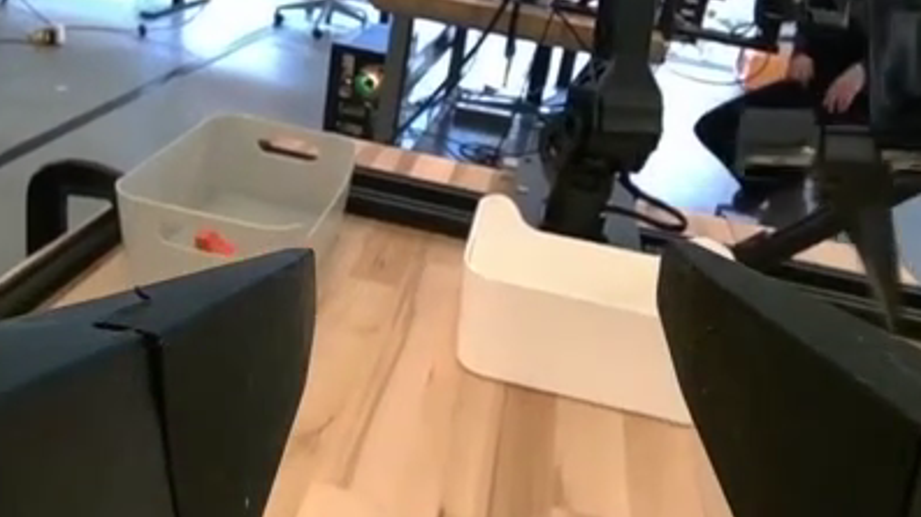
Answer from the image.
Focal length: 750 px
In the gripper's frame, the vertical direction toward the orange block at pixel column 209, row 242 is down.
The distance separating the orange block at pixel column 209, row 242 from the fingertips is 44.9cm.
